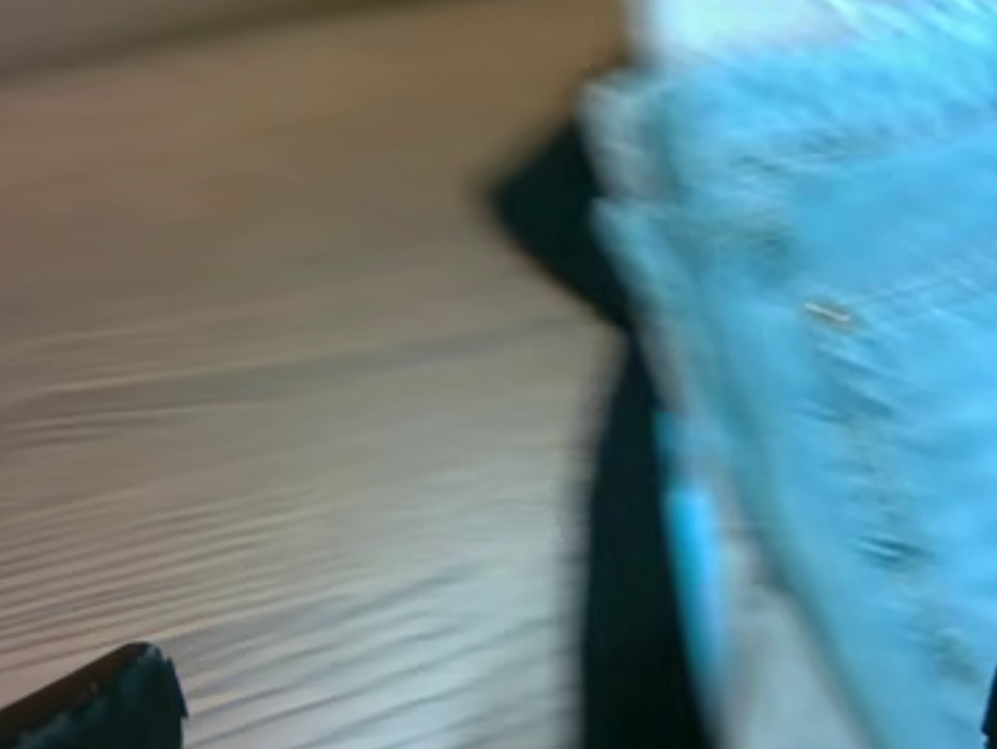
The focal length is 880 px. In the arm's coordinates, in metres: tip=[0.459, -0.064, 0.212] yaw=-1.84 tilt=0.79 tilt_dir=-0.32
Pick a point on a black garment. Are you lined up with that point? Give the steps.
Black garment: pixel (639, 726)
Going straight down, the gripper lands at: (554, 700)
Error right in the image ~ 0.028 m
Error up in the image ~ -0.008 m
Image right, in the arm's axes = (cos(yaw), sin(yaw)) = (cos(-1.84), sin(-1.84)) = (-0.266, -0.964)
Image up, in the arm's axes = (-sin(yaw), cos(yaw)) = (0.964, -0.266)
Move = error right * image right + error up * image up = 0.028 * (-0.266, -0.964) + (-0.008) * (0.964, -0.266) = (-0.015, -0.025) m
Target = tip + move = (0.459, -0.064) + (-0.015, -0.025) = (0.444, -0.089) m
Length of the move = sqrt((-0.015)**2 + (-0.025)**2) = 0.029 m
Lined up (within 0.02 m)? 0.029 >= 0.02, so no
